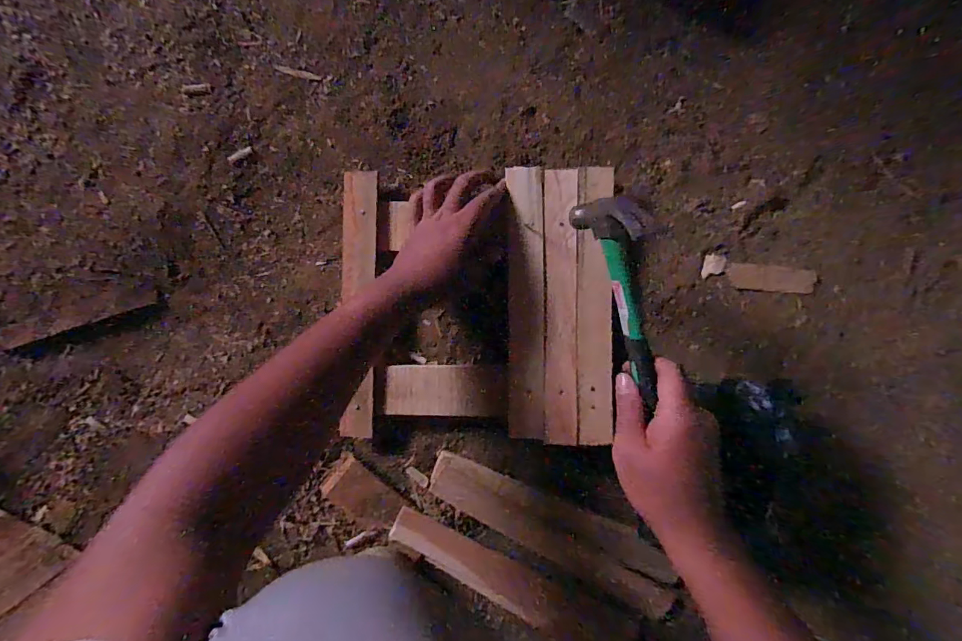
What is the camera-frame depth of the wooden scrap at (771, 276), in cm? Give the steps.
Edge pixels: (725, 276), (818, 282)
Physical size parallel to the image plane ≈ 10.0 cm
Apparent size = √((818 - 725)² + (282 - 276)²) = 93 px
Focal length ≈ 450 px
Depth = focal length × physical size / apparent size = 450 × 10.0 / 93 = 48.4 cm
